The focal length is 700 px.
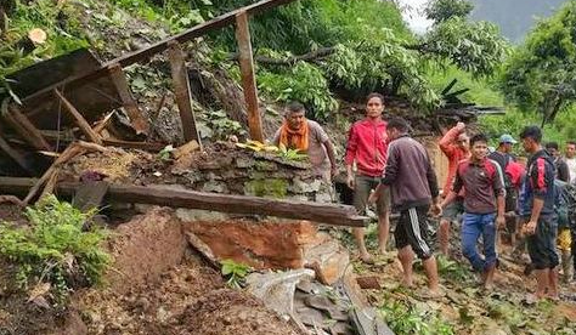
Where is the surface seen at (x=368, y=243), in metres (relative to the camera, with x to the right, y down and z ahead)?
(1.14, 1.07, 9.87)

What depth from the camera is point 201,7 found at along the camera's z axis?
1371 centimetres

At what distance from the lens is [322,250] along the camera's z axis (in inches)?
238

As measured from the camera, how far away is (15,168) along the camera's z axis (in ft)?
20.7

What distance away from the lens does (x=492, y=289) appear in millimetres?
8679

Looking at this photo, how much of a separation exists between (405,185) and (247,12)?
2.45 meters

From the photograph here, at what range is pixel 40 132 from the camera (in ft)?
20.6

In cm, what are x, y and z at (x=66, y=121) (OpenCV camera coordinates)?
(-198, -41, 647)

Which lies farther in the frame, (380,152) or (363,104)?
(363,104)

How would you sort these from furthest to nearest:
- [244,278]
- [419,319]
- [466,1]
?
1. [466,1]
2. [419,319]
3. [244,278]

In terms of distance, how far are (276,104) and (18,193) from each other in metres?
6.54

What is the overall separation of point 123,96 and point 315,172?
1.94 meters

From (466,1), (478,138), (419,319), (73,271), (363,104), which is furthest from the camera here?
(466,1)

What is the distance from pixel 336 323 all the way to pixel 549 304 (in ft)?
13.8

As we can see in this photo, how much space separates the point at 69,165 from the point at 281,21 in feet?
31.7

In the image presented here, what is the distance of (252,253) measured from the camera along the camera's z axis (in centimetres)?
570

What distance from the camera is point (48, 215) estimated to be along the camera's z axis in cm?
473

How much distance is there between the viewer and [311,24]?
15553mm

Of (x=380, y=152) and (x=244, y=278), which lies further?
(x=380, y=152)

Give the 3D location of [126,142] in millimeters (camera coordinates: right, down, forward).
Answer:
(-1478, -229, 6618)

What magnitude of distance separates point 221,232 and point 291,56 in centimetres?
816

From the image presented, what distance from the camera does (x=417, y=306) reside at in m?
7.02

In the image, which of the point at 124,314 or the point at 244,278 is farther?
the point at 244,278
